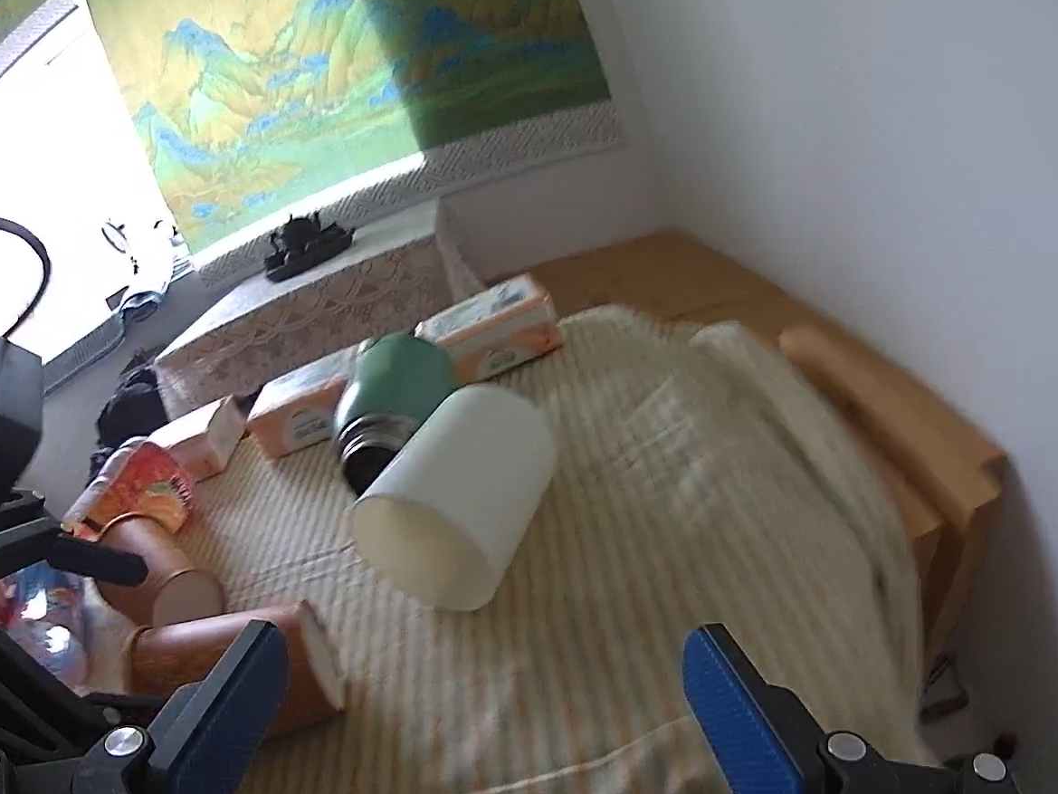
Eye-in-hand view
<question>How far away from the viewer does the smooth white plastic cup at x=443, y=523 sit in centimeters?</question>
<answer>22.5 cm</answer>
<question>How far away from the viewer does the brown paper cup at x=176, y=592 sit in centimeters?</question>
<answer>27.8 cm</answer>
<question>the smooth white plastic cup at x=443, y=523 how wide
Answer in centimeters.</question>
<answer>6.8 cm</answer>
